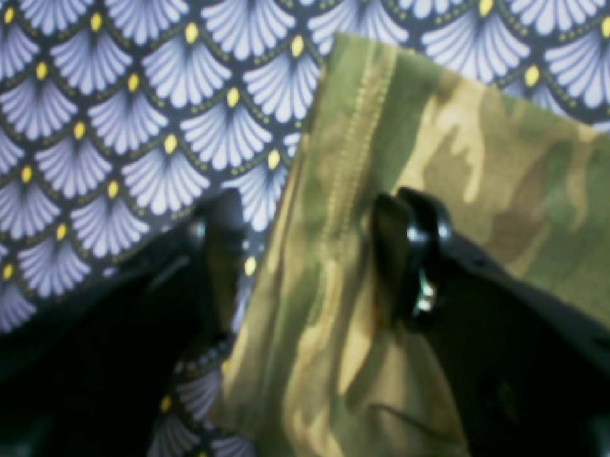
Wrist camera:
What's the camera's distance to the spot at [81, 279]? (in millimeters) Its depth is about 125 mm.
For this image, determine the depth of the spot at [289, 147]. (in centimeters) 11.2 cm or so.
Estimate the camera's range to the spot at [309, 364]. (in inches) The depth is 4.4 in.
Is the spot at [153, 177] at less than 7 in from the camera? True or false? true
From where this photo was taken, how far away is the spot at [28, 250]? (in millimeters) I'd estimate 127 mm.
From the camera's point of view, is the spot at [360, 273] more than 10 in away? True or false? false
